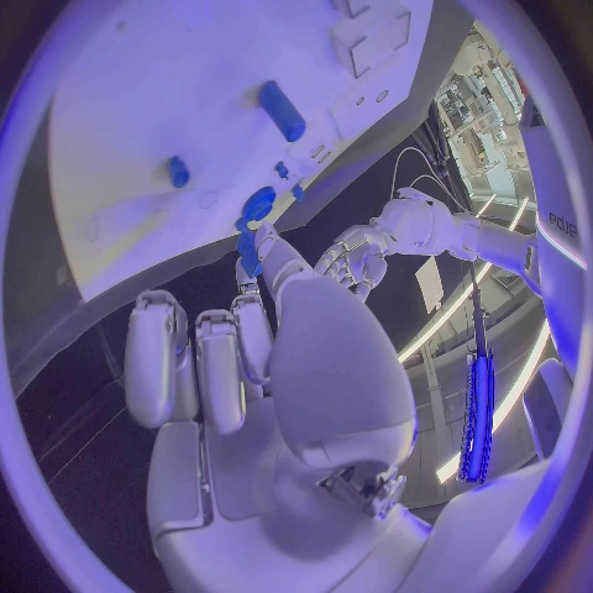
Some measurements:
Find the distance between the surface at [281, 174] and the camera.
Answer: The depth is 20.5 centimetres.
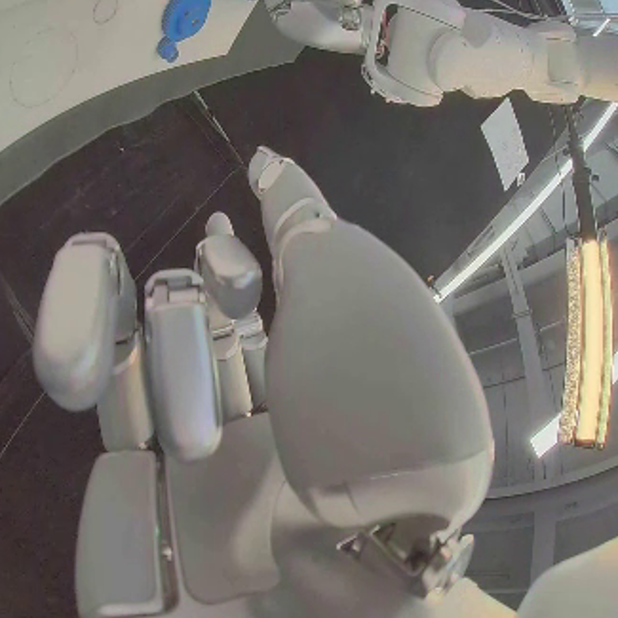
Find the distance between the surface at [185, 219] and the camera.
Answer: The depth is 84.6 centimetres.
